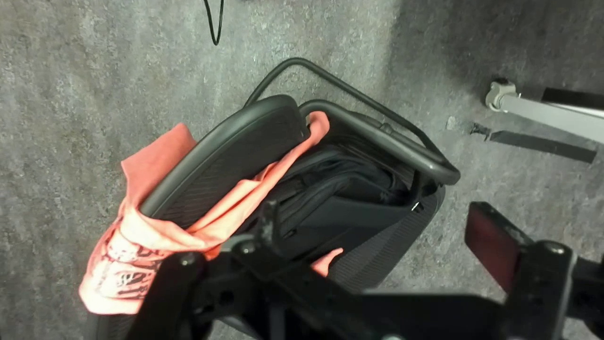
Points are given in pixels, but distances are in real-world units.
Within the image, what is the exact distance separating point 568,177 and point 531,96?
36.3 cm

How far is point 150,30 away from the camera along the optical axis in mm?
1249

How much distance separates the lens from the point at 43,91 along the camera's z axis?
4.381 ft

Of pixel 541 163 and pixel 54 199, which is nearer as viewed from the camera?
pixel 541 163

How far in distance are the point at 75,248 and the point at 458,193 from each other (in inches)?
67.06

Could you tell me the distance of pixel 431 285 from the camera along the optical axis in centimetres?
146.6

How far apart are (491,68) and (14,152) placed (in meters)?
1.912

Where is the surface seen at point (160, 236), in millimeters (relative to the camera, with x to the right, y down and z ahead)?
(-163, 75, 396)

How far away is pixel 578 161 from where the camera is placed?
1340mm

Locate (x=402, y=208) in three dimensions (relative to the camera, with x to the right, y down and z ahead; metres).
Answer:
(0.188, 0.071, 0.656)

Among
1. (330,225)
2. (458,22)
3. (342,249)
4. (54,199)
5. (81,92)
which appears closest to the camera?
(330,225)

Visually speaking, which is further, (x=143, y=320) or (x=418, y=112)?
(x=418, y=112)

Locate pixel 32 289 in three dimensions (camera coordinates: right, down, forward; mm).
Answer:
(-1327, 583, 1699)

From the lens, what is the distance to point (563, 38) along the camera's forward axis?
1.237m

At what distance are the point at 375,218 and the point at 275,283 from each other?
0.551m

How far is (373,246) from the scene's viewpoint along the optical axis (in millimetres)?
977

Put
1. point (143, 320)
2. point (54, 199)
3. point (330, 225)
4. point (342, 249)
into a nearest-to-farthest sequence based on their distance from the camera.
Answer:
point (143, 320), point (330, 225), point (342, 249), point (54, 199)

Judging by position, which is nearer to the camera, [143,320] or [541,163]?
[143,320]

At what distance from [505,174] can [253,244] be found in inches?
58.58

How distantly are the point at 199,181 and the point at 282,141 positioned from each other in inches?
6.13

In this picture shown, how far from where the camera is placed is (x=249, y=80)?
50.98 inches

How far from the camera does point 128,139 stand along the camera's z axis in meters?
1.390

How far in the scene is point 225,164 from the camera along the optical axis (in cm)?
42.4
